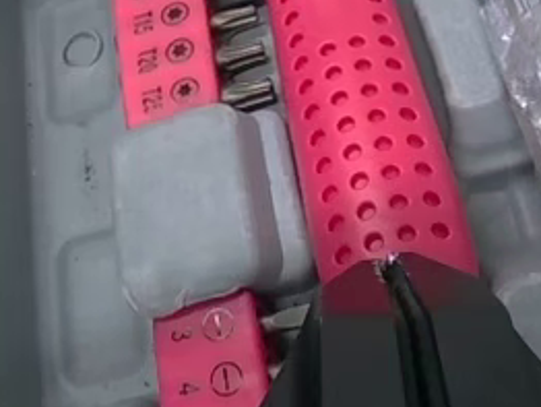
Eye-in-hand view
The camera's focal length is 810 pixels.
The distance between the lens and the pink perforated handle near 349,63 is 124 mm.
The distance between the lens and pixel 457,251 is 112 mm.
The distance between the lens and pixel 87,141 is 150 mm.
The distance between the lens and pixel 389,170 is 117 mm.
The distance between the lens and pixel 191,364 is 117 mm.
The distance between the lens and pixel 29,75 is 157 mm.
